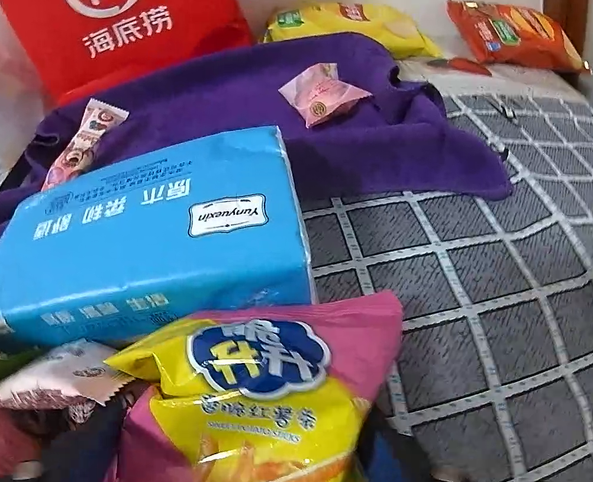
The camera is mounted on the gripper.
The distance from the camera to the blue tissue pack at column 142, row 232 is 12 centimeters.
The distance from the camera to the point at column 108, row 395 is 9 centimeters.
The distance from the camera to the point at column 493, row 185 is 20 centimeters.
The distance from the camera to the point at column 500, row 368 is 13 centimeters.
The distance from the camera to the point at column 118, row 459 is 8 centimeters.
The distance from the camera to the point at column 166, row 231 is 12 centimeters.
